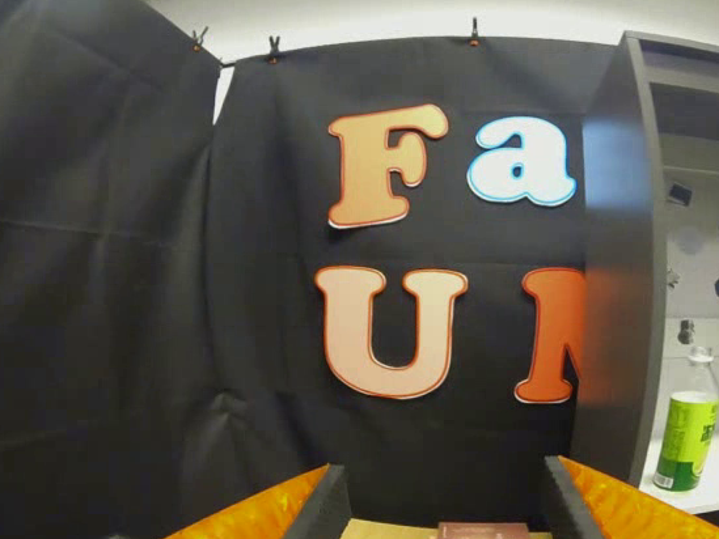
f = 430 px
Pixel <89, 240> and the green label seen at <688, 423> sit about 969 mm from each other.
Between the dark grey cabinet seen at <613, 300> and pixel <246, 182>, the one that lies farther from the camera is pixel <246, 182>.
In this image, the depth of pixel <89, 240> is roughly 666 mm.
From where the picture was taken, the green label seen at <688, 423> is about 334 mm away.
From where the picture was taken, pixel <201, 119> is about 997 mm away.
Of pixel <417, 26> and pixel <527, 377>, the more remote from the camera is pixel <417, 26>.
